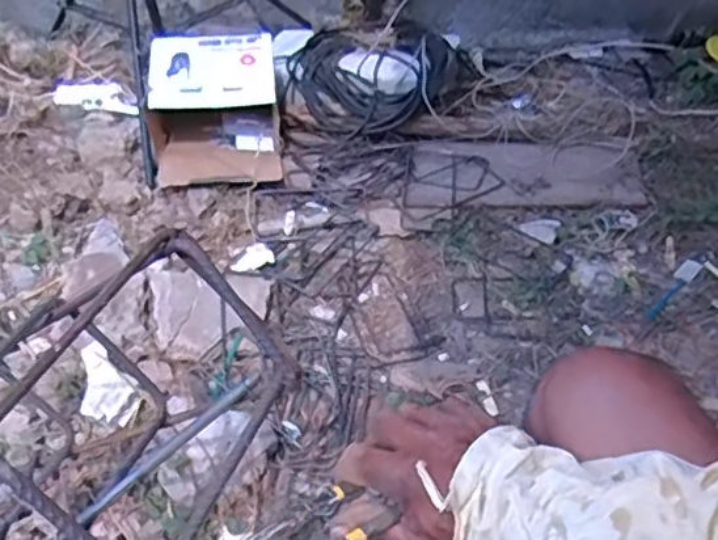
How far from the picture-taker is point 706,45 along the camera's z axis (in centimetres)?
147.1

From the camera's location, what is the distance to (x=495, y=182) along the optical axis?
128.1cm

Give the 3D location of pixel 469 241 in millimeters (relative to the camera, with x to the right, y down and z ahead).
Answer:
(182, -46, 1204)

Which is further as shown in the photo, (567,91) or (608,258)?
(567,91)

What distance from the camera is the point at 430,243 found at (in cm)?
121.6

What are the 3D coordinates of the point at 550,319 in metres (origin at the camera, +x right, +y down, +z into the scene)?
(0.282, 0.072, 1.078)

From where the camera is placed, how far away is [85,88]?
4.727 ft

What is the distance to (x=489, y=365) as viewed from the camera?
1.04 metres

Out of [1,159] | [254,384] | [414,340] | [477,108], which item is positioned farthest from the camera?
[477,108]

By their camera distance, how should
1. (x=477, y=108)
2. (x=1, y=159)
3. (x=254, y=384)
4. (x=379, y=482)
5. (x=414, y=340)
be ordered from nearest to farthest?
(x=379, y=482) → (x=254, y=384) → (x=414, y=340) → (x=1, y=159) → (x=477, y=108)

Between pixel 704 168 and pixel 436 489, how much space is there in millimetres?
1044

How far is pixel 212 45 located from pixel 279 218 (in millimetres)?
344

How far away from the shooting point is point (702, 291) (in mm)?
1112

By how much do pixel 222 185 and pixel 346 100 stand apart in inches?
11.63

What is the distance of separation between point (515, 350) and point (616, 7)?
2.806 feet

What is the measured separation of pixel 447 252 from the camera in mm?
1199

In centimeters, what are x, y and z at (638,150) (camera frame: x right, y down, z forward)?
(49.6, -21.3, 129.9)

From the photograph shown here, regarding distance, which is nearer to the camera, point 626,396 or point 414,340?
point 626,396

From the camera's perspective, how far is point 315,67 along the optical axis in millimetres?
1419

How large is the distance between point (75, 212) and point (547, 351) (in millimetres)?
780

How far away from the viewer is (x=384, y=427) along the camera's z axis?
0.49 metres

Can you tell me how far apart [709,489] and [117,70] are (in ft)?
4.75

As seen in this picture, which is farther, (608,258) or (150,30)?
(150,30)
